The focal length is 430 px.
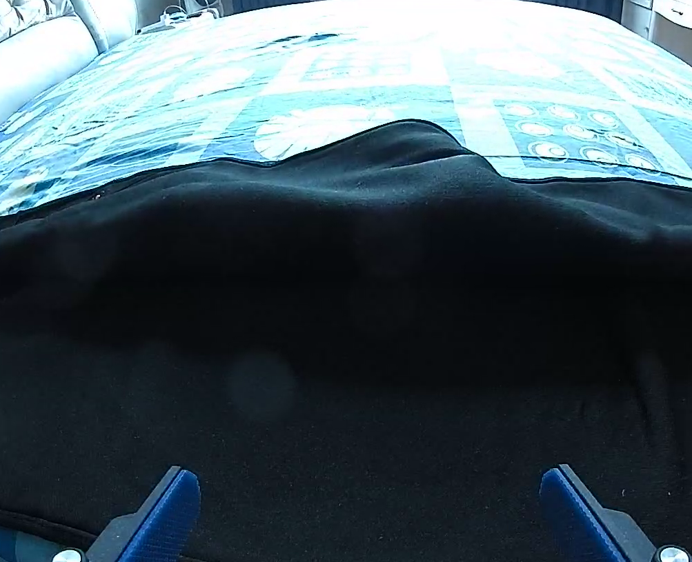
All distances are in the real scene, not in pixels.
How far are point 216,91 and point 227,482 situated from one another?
0.512 m

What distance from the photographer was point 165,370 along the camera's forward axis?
181 millimetres

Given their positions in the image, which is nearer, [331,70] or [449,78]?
[449,78]

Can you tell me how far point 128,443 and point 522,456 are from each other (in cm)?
16.3

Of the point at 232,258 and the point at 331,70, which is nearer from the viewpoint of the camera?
the point at 232,258

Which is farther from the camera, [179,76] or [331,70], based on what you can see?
[179,76]

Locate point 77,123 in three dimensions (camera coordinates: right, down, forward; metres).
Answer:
(-0.458, -0.291, 0.589)

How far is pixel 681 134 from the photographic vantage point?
0.343 meters

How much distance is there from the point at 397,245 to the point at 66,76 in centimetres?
151.1

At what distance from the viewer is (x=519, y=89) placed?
1.353 ft

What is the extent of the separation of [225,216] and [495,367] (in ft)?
0.456

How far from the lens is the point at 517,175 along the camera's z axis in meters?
0.277

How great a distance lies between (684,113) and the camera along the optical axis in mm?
397

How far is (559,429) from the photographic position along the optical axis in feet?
0.468

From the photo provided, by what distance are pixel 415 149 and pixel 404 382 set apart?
0.139 meters

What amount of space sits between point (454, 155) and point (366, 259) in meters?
0.086

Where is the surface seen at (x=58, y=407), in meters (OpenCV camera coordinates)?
(-0.145, 0.056, 0.169)

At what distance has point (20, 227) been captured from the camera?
23.5cm

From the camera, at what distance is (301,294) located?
20.0cm

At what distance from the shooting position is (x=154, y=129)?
44.2 cm

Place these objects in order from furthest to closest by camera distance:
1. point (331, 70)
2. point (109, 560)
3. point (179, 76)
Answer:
1. point (179, 76)
2. point (331, 70)
3. point (109, 560)

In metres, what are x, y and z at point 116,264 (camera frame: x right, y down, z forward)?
(-0.129, -0.014, 0.214)

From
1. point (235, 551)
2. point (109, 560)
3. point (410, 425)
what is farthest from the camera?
point (410, 425)
